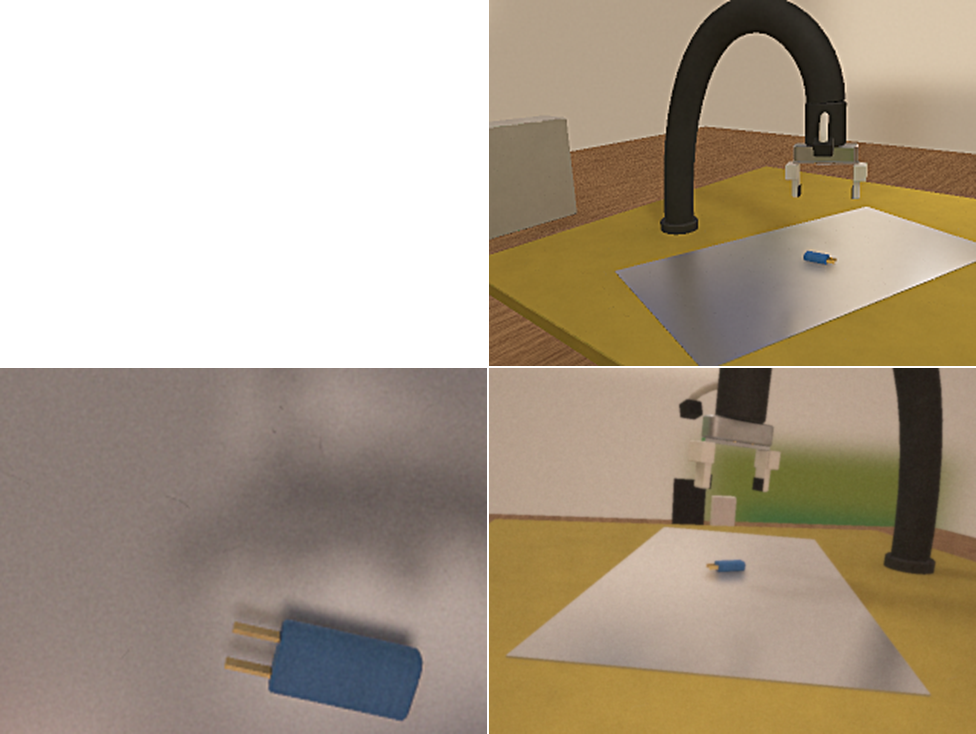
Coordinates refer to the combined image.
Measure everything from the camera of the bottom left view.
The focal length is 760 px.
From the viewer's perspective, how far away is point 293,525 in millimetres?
242

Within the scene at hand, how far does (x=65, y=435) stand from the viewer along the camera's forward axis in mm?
238

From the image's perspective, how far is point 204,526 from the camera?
0.243 metres

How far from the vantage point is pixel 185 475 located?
0.785 feet
